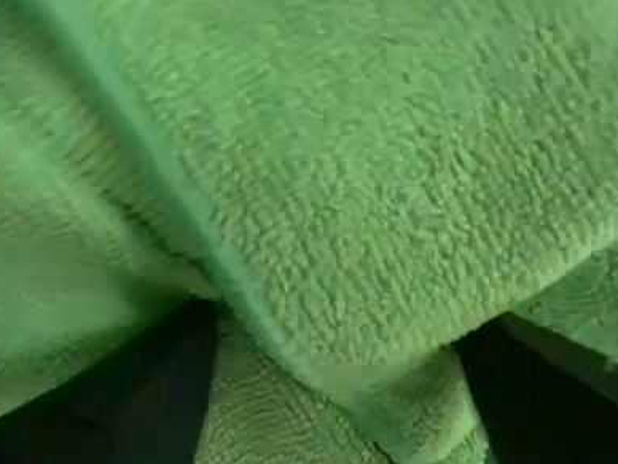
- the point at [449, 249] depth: 9 cm
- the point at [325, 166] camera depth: 8 cm
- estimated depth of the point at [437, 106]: 8 cm
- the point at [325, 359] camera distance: 8 cm
